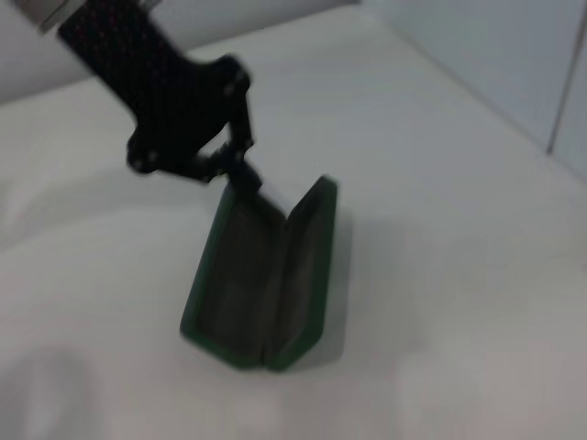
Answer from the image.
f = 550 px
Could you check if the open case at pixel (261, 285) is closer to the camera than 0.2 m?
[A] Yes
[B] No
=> B
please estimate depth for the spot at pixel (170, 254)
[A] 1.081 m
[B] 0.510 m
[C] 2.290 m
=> B
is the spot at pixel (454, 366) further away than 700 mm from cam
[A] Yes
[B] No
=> B
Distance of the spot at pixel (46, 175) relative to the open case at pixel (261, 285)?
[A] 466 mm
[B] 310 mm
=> B
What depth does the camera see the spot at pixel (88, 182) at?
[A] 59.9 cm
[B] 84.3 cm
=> A
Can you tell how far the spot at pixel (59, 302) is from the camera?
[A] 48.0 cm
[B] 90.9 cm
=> A
